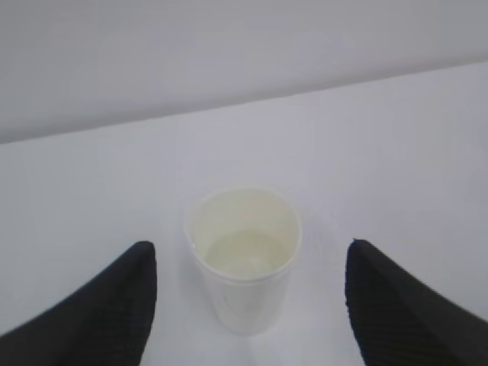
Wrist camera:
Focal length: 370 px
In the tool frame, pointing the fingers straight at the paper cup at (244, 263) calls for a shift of 0.3 cm left and 11.8 cm down.
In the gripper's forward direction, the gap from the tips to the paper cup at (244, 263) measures 17.1 cm.
